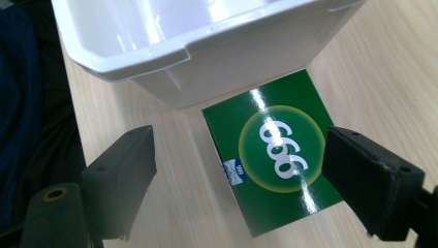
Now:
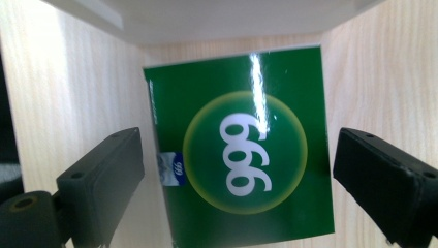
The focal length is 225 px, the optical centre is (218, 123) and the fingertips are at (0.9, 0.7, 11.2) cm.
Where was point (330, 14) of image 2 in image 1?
[305, 51]
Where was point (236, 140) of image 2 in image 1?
[273, 139]
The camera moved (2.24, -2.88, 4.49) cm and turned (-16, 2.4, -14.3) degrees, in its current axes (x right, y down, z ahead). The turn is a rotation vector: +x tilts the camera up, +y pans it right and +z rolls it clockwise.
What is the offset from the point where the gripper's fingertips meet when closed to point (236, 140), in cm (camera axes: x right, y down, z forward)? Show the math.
Match in image 1: (273, 139)
Lens distortion: small
Corrected for the turn = (273, 139) rotated by (16, -2.4, 14.3) degrees = (266, 88)
Shift in y = 88 − 140 = -52 px
Pixels from centre = 88 − 123 = -35 px
Depth = (focal length × move down − pixels from centre × move ahead) ÷ shift = (225 × (-2.88) − (-35) × 4.49) ÷ (-52) = (-648 − (-157.15)) ÷ (-52) = -490.85 ÷ (-52) = 9.4 cm
Right of the camera = (x − centre x) × depth ÷ focal length = (236 − 218) × 9.4 ÷ 225 = 0.8 cm
Down from the camera = (y − centre y) × depth ÷ focal length = (140 − 123) × 9.4 ÷ 225 = 0.7 cm
Offset = (right, down, depth) − fingertips = (0.8, 0.7, 9.4) − (0.9, 0.7, 11.2) = (-0.1, 0.0, -1.8) cm
Between the fingers? yes
